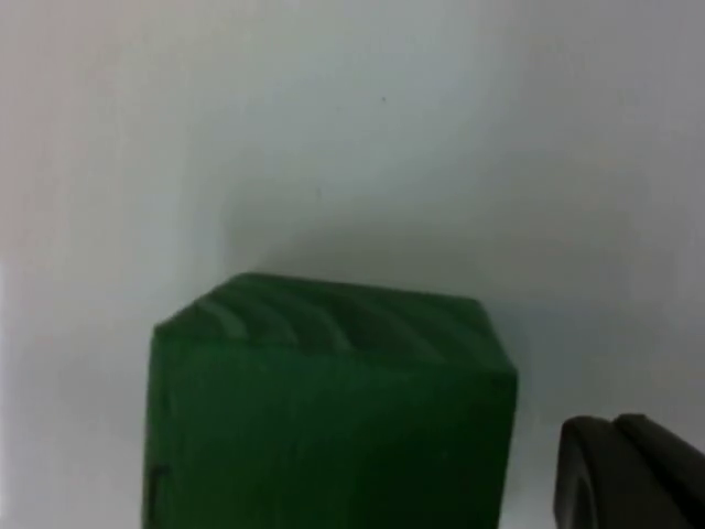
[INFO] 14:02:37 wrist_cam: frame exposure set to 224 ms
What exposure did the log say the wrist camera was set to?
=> The log says the exposure was set to 224 ms.
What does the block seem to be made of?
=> Painted wood, by the grain
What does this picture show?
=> It shows a close view of a green block on a pale surface, with part of a black gripper at the lower right.
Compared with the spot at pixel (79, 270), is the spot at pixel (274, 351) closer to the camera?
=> Yes.
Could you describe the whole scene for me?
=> A dark green block, with curved grain lines on its narrow upper face, sits on a plain pale surface and is cut off by the bottom of the picture. A black, rounded part, probably the gripper's finger, pokes in at the lower right. Soft shadows fall across the surface, and the rest of it is nearly empty.
